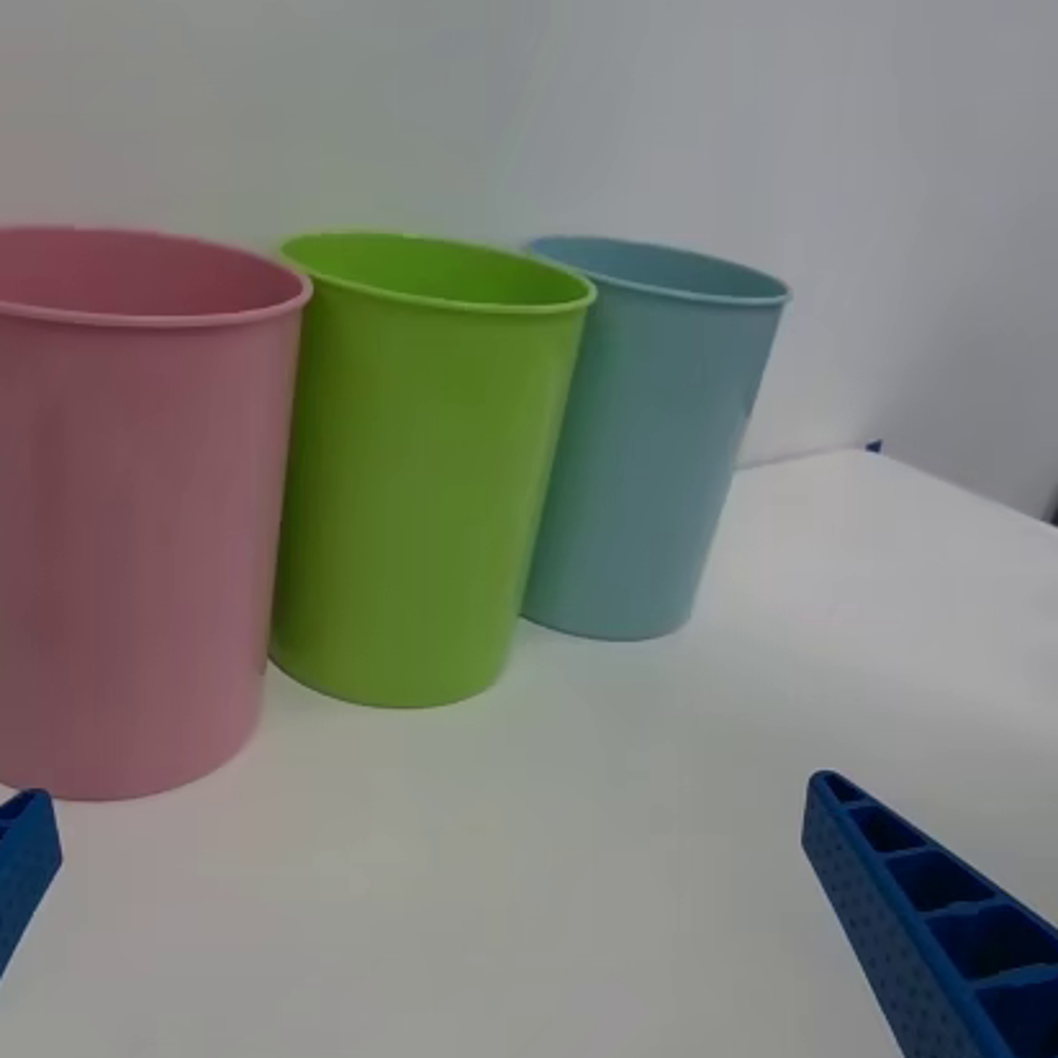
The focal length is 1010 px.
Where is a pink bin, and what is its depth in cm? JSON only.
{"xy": [98, 496], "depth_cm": 38.1}
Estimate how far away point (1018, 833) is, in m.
0.492
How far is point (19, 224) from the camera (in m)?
0.458
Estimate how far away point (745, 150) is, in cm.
74.1
